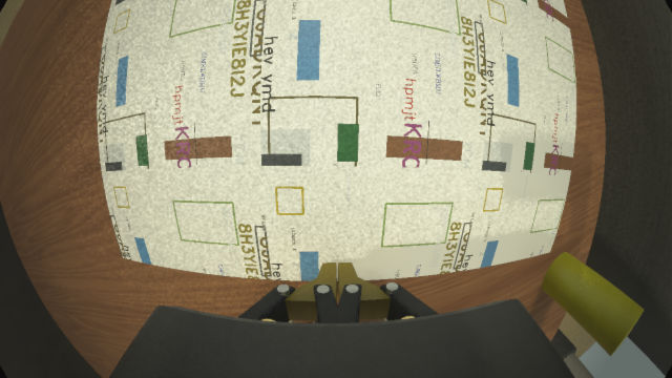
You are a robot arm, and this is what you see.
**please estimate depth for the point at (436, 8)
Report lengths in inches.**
3.1

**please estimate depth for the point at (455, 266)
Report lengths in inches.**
4.5

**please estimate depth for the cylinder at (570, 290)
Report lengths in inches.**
3.8

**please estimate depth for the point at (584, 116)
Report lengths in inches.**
3.7

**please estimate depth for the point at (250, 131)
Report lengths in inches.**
3.6

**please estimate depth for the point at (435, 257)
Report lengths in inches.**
4.4

